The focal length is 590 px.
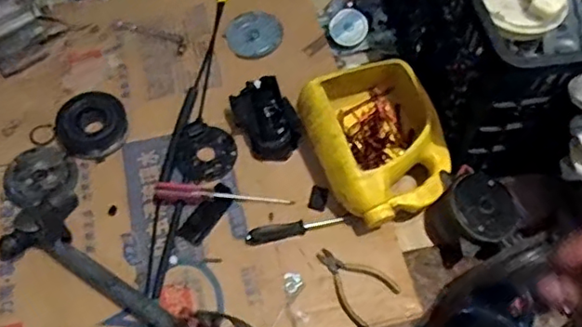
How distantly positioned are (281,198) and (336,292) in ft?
0.527

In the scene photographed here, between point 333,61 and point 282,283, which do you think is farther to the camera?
point 333,61

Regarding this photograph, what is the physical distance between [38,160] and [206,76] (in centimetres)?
30.1

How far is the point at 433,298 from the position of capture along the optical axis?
0.822 metres

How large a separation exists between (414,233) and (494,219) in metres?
0.116

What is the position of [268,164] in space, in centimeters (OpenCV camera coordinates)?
(-3.5, 0.2, 90.8)

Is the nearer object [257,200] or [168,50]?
[257,200]

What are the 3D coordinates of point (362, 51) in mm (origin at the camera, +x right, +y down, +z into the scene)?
(126, -198, 1051)

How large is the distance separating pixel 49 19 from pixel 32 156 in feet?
0.952

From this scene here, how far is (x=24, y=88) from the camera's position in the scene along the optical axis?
1004mm

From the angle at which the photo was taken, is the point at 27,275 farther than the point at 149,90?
No

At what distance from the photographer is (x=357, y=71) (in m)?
0.879

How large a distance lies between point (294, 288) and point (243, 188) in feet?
0.570

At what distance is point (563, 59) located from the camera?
689mm

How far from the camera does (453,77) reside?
846 millimetres

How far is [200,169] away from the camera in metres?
0.899

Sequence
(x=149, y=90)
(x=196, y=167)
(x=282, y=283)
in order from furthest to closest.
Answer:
(x=149, y=90)
(x=196, y=167)
(x=282, y=283)

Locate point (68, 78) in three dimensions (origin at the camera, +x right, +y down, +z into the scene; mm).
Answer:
(-382, -146, 1020)

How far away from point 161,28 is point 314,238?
49.3 cm

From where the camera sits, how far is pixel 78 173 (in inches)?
35.98

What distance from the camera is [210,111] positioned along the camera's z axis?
3.194 ft

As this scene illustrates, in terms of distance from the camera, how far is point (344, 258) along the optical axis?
2.733 feet

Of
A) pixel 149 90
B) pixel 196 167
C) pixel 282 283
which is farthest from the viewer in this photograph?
pixel 149 90
